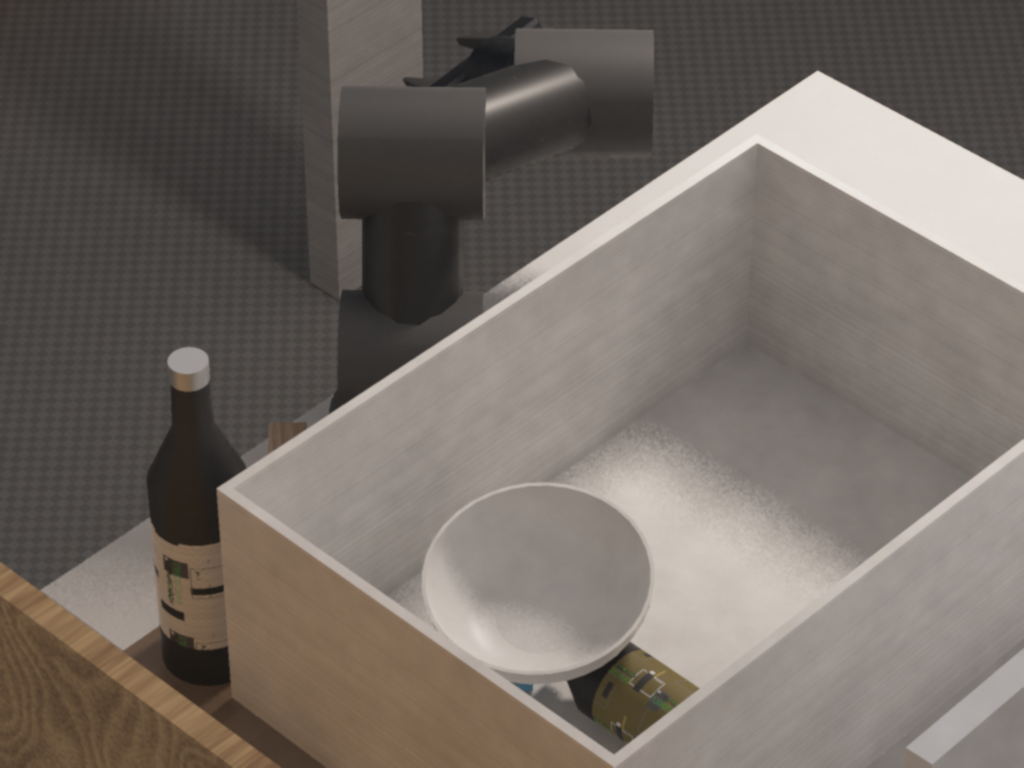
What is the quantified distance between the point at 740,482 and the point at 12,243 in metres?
1.72

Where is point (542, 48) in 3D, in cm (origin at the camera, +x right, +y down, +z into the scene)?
(2.5, -28.0, 306.0)

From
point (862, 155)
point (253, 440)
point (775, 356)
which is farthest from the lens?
point (253, 440)

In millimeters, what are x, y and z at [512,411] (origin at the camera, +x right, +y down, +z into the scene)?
(0, 22, 2926)

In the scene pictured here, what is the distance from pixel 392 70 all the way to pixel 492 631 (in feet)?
5.24

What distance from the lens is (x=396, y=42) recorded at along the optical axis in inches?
168.33

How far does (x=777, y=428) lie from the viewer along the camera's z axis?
10.069ft

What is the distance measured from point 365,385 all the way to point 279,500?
23.6 centimetres

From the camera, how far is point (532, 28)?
309.8cm

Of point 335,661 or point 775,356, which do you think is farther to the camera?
point 775,356

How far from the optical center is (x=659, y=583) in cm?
292.9

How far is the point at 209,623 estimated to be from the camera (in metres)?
2.80

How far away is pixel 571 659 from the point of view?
278.2 cm

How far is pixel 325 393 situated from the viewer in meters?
4.31

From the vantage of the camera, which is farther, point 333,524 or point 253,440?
point 253,440

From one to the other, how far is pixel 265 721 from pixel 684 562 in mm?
371

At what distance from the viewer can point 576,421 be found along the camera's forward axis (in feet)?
9.86
